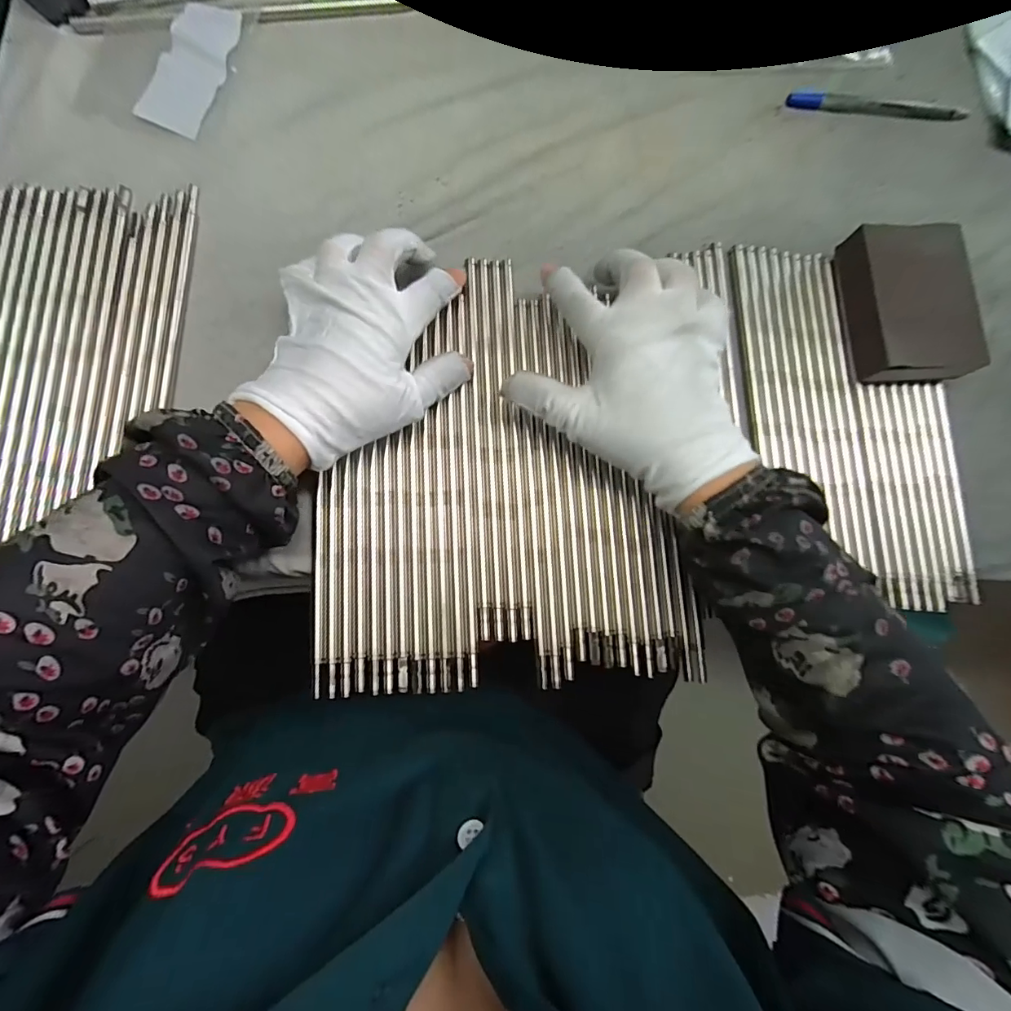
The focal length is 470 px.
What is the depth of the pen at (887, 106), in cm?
35.8
